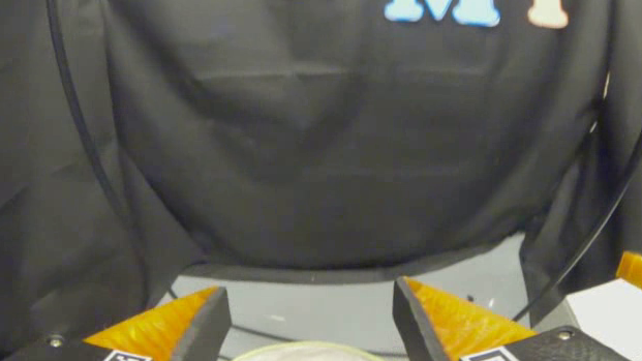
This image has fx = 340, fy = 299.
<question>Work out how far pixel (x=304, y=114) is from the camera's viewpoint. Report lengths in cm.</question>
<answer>About 98.2 centimeters.</answer>
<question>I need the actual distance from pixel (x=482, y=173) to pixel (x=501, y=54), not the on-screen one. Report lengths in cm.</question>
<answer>About 49.4 centimeters.</answer>
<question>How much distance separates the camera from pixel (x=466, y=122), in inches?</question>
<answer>About 38.8 inches.</answer>
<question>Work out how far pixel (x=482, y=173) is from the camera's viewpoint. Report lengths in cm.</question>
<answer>About 112.5 centimeters.</answer>
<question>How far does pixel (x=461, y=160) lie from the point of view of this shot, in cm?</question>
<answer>About 107.4 centimeters.</answer>
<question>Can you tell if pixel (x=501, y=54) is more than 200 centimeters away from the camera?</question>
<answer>No.</answer>
